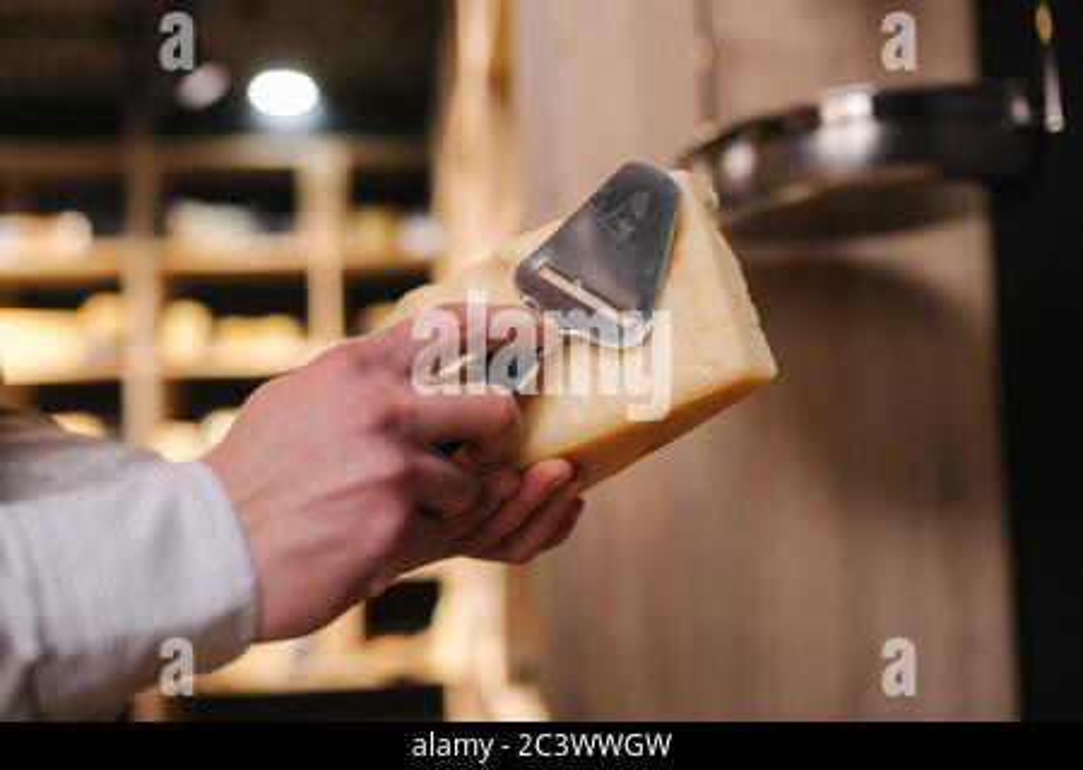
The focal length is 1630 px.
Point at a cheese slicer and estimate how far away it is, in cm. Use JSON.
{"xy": [598, 270], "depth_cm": 70.3}
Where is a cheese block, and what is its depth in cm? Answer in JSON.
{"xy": [689, 350], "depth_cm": 70.2}
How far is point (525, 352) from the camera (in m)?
0.721
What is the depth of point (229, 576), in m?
0.632
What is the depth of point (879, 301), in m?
1.014
